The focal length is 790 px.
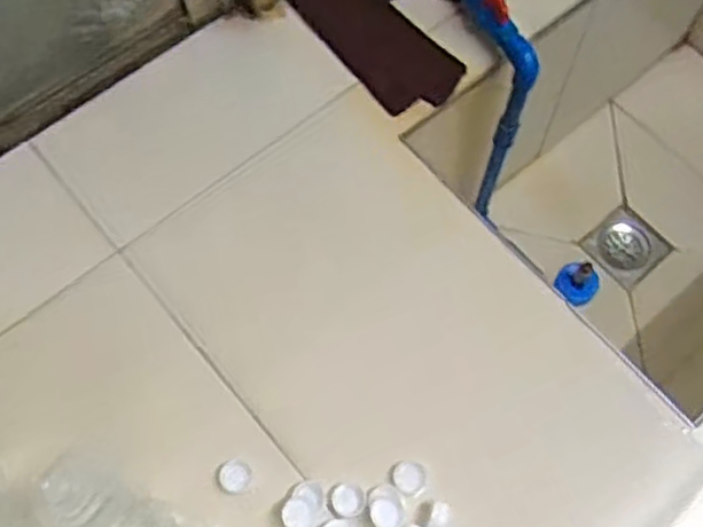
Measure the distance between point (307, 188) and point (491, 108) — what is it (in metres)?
0.270

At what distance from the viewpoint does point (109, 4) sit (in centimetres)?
77.9

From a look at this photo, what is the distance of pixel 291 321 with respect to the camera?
0.876m

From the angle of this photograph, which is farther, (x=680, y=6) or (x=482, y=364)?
(x=680, y=6)

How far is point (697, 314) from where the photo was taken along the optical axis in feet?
3.985

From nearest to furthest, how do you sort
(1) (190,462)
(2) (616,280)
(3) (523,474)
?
(1) (190,462)
(3) (523,474)
(2) (616,280)

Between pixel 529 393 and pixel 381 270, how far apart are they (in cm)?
20.0

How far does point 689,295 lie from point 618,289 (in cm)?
14.3

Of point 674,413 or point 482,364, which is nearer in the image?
point 674,413

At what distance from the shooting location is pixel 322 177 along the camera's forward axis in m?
0.844

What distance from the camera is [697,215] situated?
4.027 feet

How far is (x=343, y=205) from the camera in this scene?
33.30 inches

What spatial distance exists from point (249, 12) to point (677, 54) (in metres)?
0.766

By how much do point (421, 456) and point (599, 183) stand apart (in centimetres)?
60.3

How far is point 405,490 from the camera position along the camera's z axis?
67.0 cm

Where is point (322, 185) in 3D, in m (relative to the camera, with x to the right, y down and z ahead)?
(-0.031, -0.084, 0.845)

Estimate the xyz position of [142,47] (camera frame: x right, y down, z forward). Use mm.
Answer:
(-222, -230, 845)

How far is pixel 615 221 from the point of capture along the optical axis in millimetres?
1217

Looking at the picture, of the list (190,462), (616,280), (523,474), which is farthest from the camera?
(616,280)

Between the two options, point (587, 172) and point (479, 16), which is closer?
point (479, 16)

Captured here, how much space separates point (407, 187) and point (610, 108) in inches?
24.28

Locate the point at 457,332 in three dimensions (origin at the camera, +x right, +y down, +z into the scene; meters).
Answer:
(0.111, 0.073, 0.828)

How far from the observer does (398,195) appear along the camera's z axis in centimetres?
82.1
